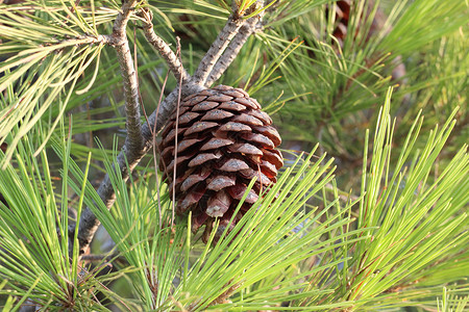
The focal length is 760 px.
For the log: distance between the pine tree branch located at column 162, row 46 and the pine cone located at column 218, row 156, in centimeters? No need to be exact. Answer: approx. 7 centimeters
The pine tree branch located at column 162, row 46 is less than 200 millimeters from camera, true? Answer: no
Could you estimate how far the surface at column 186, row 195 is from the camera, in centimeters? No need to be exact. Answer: approx. 44 centimeters
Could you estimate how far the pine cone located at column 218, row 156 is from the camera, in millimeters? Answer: approx. 431 millimeters
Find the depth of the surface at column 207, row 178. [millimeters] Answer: approx. 433 millimeters
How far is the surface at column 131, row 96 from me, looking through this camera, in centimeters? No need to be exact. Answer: approx. 44 centimeters
